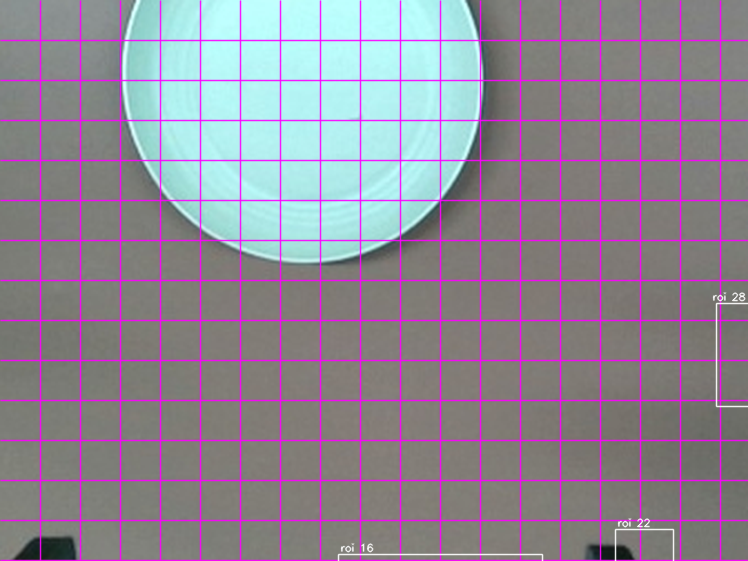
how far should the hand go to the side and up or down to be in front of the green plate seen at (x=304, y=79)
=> 2 in left and 5 in up.
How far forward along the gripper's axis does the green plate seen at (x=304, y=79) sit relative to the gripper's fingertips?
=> 16 in.
